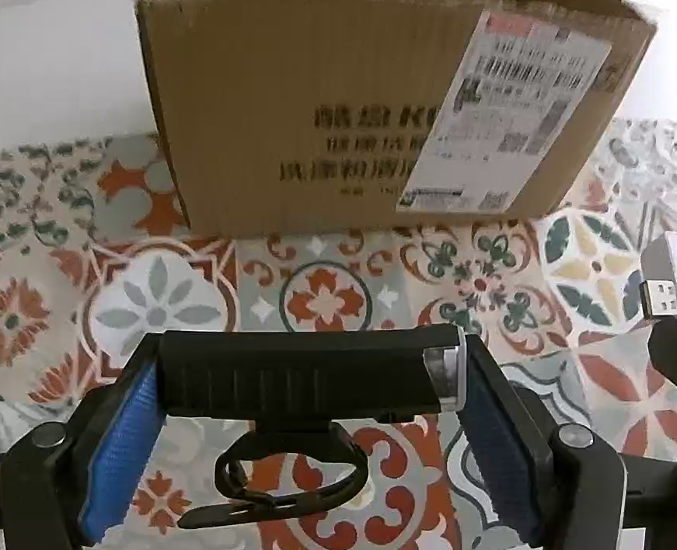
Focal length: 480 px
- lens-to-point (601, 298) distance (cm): 28.0
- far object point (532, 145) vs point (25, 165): point (25, 165)
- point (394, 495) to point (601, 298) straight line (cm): 18.1
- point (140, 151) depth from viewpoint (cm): 30.4
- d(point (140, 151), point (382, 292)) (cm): 19.1
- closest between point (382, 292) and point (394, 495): point (394, 495)
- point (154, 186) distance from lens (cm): 29.1
